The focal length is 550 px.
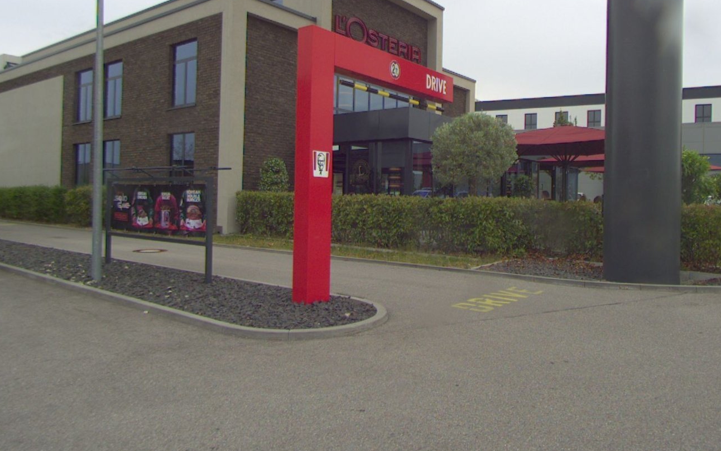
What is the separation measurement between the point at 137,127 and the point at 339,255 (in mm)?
11420

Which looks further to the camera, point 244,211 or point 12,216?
point 12,216

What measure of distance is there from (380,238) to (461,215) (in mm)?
2152

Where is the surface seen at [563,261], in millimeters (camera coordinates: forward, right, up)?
(10645, 3952, -663)

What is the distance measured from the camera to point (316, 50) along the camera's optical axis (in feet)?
21.5

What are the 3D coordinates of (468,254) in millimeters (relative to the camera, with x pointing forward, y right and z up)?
(10745, 2107, -544)

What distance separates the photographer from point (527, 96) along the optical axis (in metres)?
74.9

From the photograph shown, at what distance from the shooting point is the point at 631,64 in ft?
29.4

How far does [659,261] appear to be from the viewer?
9002 mm

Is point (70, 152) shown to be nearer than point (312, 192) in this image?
No

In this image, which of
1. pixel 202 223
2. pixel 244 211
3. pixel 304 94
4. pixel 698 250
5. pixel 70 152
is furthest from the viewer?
pixel 70 152

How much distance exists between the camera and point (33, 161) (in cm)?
2522

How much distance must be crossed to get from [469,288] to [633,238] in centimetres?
332

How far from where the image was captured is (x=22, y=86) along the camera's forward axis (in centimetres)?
2611

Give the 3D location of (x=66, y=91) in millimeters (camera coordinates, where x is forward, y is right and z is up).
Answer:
(22851, -12224, 5365)

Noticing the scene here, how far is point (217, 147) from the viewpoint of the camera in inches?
646

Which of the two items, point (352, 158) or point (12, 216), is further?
point (12, 216)

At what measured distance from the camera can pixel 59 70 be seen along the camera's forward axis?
23.5 meters

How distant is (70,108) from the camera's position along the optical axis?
22870mm

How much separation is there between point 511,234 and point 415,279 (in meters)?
3.82

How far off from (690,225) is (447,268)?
15.7 feet

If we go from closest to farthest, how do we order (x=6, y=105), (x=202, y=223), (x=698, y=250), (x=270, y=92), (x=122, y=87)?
(x=202, y=223)
(x=698, y=250)
(x=270, y=92)
(x=122, y=87)
(x=6, y=105)

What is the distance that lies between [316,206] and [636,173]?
223 inches
